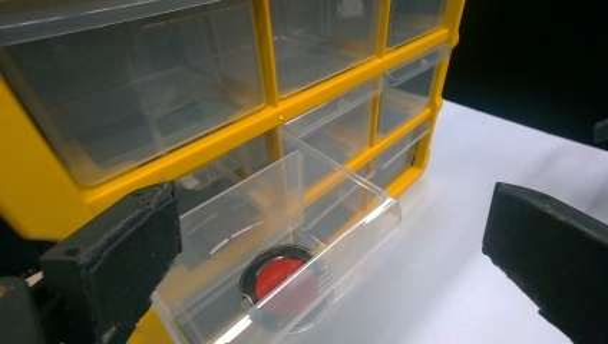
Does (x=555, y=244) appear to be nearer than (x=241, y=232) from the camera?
Yes

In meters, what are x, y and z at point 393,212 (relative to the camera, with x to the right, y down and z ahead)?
(0.047, 0.021, 0.164)

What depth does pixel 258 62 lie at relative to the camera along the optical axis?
18.9 cm

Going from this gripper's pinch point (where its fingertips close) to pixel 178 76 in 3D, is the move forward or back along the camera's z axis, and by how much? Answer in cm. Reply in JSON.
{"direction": "forward", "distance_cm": 4.5}

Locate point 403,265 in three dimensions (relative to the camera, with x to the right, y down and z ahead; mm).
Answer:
(115, 108, 358)

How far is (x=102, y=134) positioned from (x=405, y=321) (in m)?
0.306

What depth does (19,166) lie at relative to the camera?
11.8 cm

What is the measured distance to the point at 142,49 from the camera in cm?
14.1

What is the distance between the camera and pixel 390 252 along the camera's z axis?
37.2cm

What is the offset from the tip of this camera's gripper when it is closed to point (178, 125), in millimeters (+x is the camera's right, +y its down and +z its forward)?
(-78, -33, 55)

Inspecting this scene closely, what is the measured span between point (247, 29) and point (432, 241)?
0.328 meters

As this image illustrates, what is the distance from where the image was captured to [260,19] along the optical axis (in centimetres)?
17.5

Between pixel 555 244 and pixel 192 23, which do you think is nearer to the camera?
pixel 555 244

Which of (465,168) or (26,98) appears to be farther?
(465,168)

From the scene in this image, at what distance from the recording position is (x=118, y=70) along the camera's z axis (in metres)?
0.138

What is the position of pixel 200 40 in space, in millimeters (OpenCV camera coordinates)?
(-53, -67, 158)

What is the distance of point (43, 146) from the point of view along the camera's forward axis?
4.76 inches

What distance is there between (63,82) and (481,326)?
37.5 cm

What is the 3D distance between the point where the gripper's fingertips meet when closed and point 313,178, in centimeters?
9.3

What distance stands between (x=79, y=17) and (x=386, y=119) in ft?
0.902

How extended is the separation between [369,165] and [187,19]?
0.767 ft

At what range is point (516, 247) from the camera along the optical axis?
82mm

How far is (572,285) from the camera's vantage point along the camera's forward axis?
0.069 m

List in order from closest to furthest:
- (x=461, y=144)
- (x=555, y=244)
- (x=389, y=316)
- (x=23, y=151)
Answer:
(x=555, y=244) < (x=23, y=151) < (x=389, y=316) < (x=461, y=144)

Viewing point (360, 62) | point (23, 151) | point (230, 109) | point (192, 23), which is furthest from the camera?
point (360, 62)

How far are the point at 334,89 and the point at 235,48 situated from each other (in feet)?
0.296

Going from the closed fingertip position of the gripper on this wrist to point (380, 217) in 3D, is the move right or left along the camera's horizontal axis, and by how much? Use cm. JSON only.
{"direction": "right", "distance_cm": 3.0}
